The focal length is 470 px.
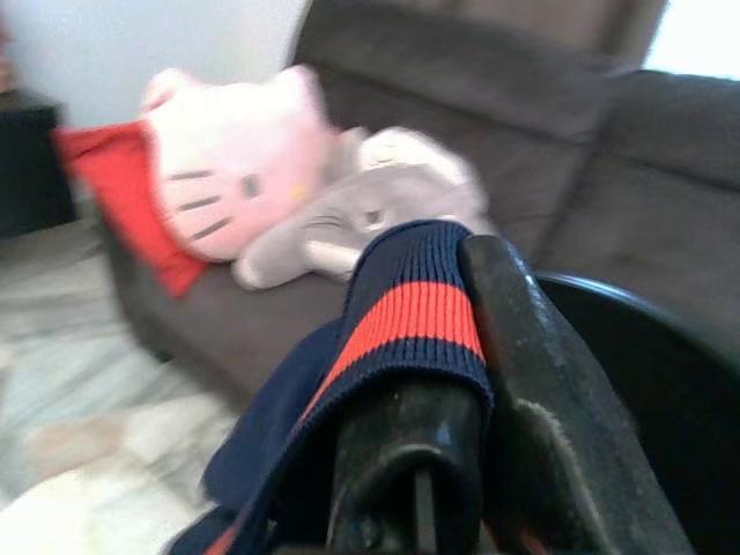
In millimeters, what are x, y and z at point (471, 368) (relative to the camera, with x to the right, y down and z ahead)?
(13, 12, 58)

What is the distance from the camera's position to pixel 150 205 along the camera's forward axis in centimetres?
86.0

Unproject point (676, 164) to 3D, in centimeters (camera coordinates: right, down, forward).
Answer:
(60.0, -20.8, 90.7)

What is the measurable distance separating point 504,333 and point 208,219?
0.815 metres

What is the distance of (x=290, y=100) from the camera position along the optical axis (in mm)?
954

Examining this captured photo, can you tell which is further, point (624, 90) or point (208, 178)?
point (624, 90)

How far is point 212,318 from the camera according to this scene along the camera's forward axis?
2.911 feet

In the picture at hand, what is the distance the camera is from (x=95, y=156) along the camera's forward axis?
2.846 ft

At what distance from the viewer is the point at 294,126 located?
0.926 m

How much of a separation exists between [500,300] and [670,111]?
42.30 inches

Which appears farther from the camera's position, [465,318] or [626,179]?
[626,179]

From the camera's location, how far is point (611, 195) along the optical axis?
952mm

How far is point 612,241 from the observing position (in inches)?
36.94

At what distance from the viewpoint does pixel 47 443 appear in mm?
1006

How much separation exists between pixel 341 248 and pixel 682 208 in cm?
65.9

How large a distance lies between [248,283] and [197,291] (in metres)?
0.123

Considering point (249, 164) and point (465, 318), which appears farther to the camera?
point (249, 164)

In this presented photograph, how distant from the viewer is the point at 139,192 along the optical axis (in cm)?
86.3

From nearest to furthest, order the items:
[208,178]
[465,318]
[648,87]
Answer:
1. [465,318]
2. [208,178]
3. [648,87]

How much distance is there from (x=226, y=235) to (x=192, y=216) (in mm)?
64

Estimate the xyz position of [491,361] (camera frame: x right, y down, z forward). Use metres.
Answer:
(0.016, 0.012, 0.060)

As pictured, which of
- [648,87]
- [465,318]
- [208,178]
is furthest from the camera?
[648,87]

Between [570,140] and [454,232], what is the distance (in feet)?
3.392
